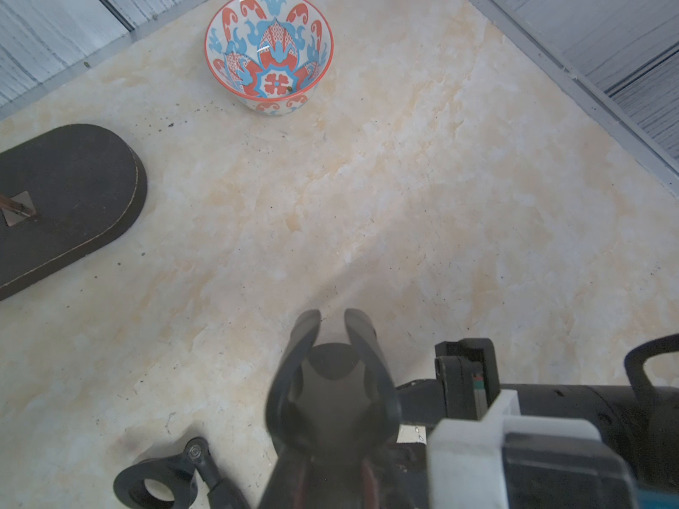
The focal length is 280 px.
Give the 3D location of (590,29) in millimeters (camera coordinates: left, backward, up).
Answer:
(-311, -387, 263)

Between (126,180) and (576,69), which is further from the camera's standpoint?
(576,69)

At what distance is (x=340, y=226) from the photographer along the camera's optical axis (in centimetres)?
29.3

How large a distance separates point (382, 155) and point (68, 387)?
0.363 meters

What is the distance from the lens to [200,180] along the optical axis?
0.958 feet

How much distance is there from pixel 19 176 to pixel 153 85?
15.4cm

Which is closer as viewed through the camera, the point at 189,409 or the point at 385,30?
the point at 189,409

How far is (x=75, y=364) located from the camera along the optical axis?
9.36 inches

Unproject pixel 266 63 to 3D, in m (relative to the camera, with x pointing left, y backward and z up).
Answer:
(0.081, -0.320, 0.196)

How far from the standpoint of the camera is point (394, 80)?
13.54 inches

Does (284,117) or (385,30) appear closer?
(284,117)

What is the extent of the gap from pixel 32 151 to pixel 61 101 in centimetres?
7.3

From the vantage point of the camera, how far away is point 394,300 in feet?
0.912

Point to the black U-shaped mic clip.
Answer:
[332, 382]

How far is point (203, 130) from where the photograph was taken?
307mm

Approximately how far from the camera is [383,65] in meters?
0.348

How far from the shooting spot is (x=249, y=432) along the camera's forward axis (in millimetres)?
237

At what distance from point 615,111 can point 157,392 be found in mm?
590
